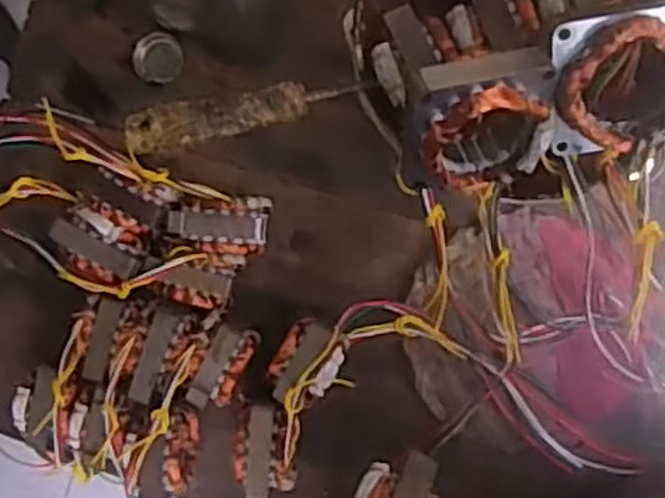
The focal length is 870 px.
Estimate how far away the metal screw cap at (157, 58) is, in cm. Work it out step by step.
Edges: (159, 30), (159, 87)
Real size ≈ 4.6 cm
Size in pixels = 87 - 30 = 57 px
Depth = focal length × real size / size in pixels = 870 × 4.6 / 57 = 70.2 cm
